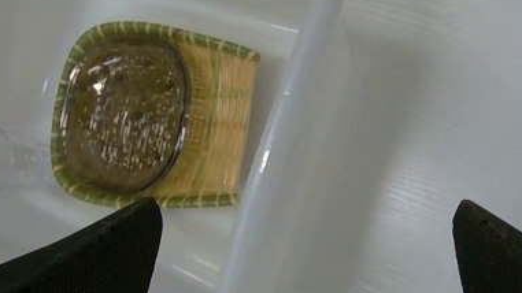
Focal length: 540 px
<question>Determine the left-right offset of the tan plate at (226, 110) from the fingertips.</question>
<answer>3.1 in to the left</answer>
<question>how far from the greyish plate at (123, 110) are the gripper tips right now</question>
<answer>14.9 in</answer>
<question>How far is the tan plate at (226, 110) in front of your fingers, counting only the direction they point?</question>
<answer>8.8 in</answer>
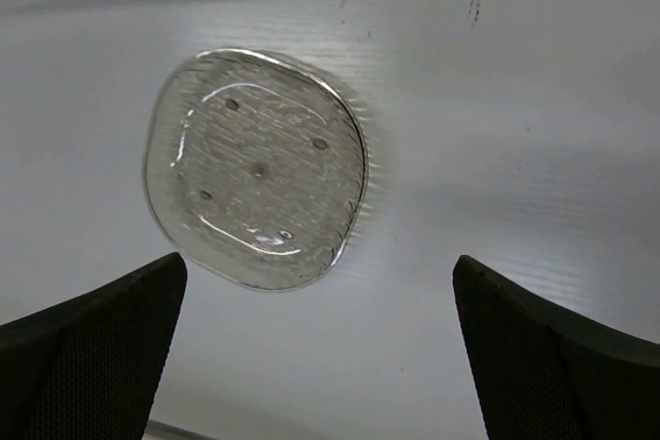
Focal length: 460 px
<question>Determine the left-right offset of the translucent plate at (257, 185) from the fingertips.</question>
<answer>1.8 in to the left</answer>
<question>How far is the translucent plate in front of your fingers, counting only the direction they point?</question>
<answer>4.7 in</answer>
